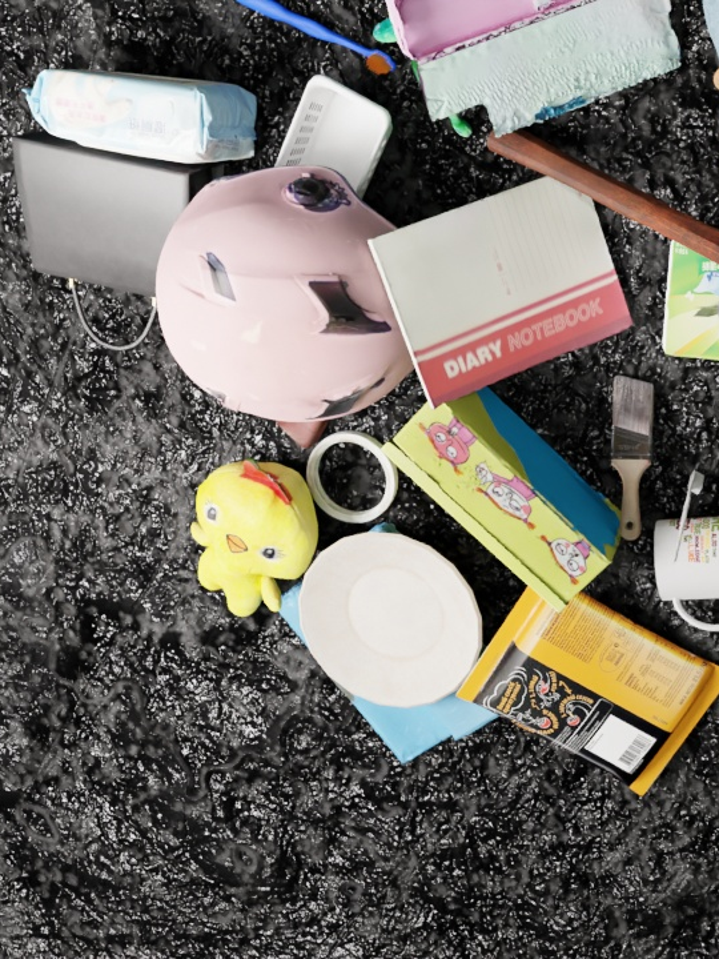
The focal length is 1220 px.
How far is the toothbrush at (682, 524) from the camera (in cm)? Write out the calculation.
Opposite edges: (702, 473), (678, 548)
Physical size across the view ≈ 6.8 cm
Apparent size = sqrt((702 - 678)^2 + (548 - 473)^2) = 79 px
Distance from the camera = focal length * physical size / apparent size = 1220 * 6.8 / 79 = 105.0 cm
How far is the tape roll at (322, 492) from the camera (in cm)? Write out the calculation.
Opposite edges: (305, 477), (398, 477)
Physical size across the view ≈ 9.2 cm
Apparent size = 398 - 305 = 93 px
Distance from the camera = focal length * physical size / apparent size = 1220 * 9.2 / 93 = 120.7 cm
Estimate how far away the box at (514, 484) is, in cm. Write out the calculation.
Opposite edges: (422, 405), (601, 573)
Physical size across the view ≈ 22.6 cm
Apparent size = sqrt((601 - 422)^2 + (573 - 405)^2) = 245 px
Distance from the camera = focal length * physical size / apparent size = 1220 * 22.6 / 245 = 112.5 cm
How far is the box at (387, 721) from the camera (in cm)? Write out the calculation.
Opposite edges: (282, 594), (479, 729)
Physical size across the view ≈ 24.6 cm
Apparent size = sqrt((479 - 282)^2 + (729 - 594)^2) = 239 px
Distance from the camera = focal length * physical size / apparent size = 1220 * 24.6 / 239 = 125.6 cm
